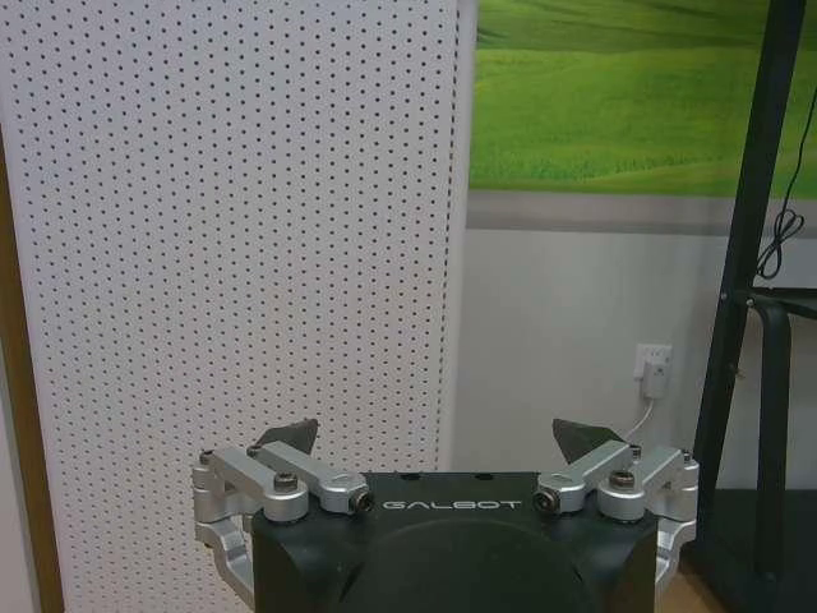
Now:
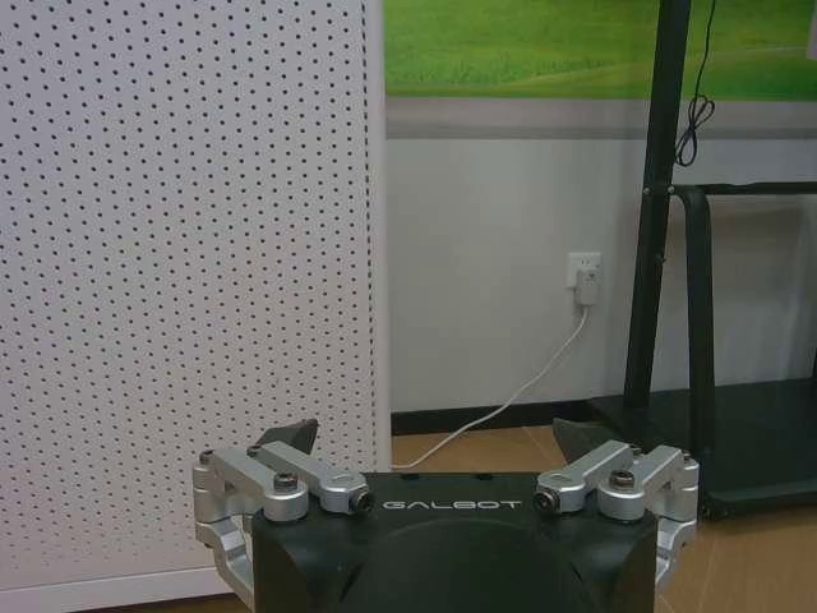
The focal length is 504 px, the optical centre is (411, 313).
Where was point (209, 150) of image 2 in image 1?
[307, 300]
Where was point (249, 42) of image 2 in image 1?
[348, 211]
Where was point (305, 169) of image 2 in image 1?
[389, 319]
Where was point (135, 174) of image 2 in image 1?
[243, 318]
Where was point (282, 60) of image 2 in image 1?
[376, 227]
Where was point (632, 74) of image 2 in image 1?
[717, 172]
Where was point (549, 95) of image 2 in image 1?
[628, 191]
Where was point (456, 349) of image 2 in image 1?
[516, 428]
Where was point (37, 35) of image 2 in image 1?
[175, 205]
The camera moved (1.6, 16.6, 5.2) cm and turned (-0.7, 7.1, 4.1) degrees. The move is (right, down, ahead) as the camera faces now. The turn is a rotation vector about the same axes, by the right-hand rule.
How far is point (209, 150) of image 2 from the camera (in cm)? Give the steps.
Match in image 1: (307, 300)
Lens distortion: small
Without the rotation = (307, 300) rotated by (0.7, -7.1, -4.1) degrees = (239, 303)
Shift in y = 303 - 150 = 153 px
Pixels from centre = 303 - 313 = -10 px
Depth = (focal length * move down - pixels from centre * move ahead) / shift = (504 * 16.6 - (-10) * 5.2) / 153 = (8366.4 - (-52)) / 153 = 8418.4 / 153 = 55.0 cm
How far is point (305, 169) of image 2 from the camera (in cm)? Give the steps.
Match in image 1: (389, 319)
Lens distortion: small
Without the rotation = (389, 319) rotated by (0.7, -7.1, -4.1) degrees = (326, 317)
Shift in y = 317 - 169 = 148 px
Pixels from centre = 317 - 313 = 4 px
Depth = (focal length * move down - pixels from centre * move ahead) / shift = (504 * 16.6 - 4 * 5.2) / 148 = (8366.4 - 20.8) / 148 = 8345.6 / 148 = 56.4 cm
